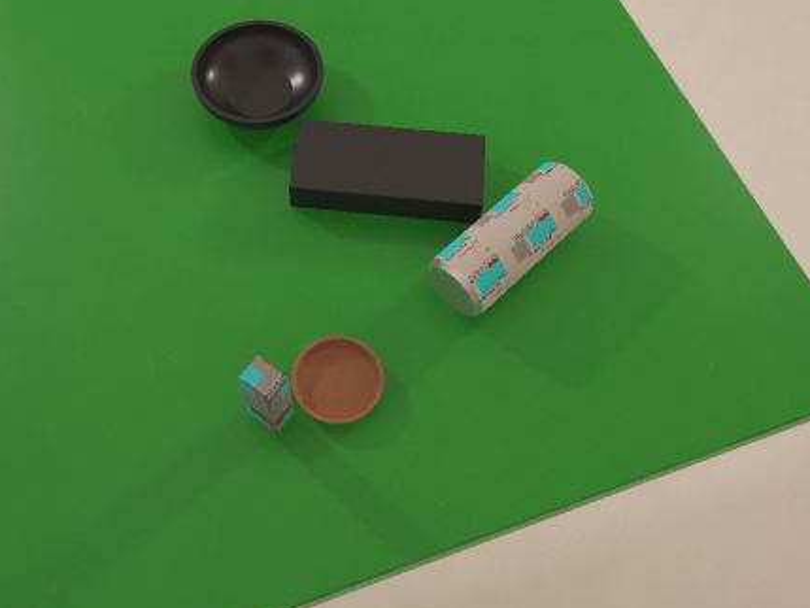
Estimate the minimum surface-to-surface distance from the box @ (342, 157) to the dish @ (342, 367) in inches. 4
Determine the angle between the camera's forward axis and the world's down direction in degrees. 26
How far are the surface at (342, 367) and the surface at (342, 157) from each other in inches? 7
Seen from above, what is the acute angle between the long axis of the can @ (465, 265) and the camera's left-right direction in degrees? 45
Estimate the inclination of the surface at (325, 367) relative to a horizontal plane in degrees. 0
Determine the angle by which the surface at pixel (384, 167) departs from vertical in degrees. 90
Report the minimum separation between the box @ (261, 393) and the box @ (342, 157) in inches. 6
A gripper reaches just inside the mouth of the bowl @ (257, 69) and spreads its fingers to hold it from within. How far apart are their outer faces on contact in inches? 4
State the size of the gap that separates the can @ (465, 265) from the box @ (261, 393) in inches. 6
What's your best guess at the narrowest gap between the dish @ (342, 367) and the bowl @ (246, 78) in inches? 7
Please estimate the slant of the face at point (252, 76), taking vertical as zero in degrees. 89
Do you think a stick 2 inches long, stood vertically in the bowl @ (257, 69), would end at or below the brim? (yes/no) No.
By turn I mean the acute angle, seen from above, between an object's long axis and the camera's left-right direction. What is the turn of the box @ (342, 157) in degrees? 4
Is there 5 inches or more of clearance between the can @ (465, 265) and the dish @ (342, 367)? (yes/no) No.
